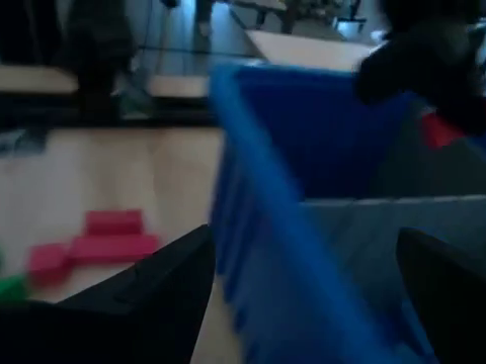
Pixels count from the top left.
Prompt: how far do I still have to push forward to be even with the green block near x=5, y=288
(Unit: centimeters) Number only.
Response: 14.1

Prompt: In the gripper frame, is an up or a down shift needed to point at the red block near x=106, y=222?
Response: down

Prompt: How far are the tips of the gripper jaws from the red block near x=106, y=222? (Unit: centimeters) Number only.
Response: 32.2

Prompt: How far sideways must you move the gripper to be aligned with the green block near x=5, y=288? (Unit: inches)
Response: left: 9.8

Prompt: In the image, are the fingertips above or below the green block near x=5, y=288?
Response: above

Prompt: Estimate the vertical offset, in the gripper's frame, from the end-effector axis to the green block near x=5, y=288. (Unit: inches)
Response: down: 5.3

